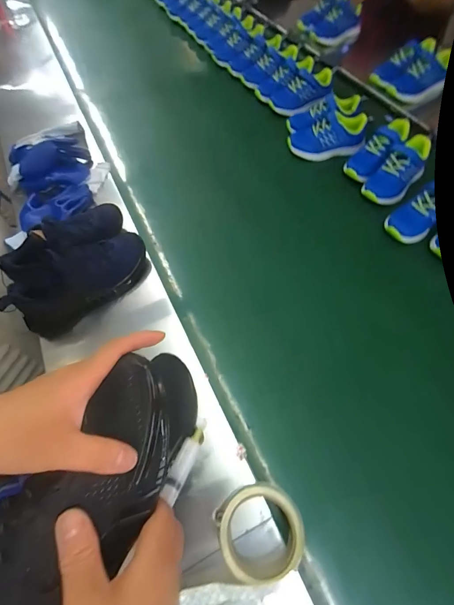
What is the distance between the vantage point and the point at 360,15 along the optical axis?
0.972 meters

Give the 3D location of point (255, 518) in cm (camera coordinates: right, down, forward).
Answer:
(3.8, 29.0, 41.0)

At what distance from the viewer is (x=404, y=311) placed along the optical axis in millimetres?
656

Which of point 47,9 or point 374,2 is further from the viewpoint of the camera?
point 47,9

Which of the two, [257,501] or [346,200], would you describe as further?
[346,200]

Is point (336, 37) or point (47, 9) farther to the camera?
point (47, 9)

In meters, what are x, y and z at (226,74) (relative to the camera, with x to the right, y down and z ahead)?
(-0.002, -0.783, 1.048)

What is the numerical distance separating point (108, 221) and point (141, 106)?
0.578 metres

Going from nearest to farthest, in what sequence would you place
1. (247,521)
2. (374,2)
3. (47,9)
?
1. (247,521)
2. (374,2)
3. (47,9)

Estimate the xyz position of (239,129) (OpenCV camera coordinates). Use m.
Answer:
(0.036, -0.508, 0.895)

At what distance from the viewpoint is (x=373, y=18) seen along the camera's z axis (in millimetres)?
1018

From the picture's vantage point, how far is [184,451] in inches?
11.29

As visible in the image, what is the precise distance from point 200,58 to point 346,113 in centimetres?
66.6

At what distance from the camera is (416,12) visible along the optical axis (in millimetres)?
1019

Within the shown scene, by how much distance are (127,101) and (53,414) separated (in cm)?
109.3

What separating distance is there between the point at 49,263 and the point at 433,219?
734 mm

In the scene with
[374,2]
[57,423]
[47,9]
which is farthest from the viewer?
[47,9]

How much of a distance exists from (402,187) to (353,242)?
0.530ft

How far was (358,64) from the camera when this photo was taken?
116.9 centimetres

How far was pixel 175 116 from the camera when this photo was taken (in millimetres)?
963

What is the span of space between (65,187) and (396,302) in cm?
80.6

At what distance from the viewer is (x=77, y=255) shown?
1.753ft

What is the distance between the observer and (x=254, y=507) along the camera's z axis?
41.8 cm
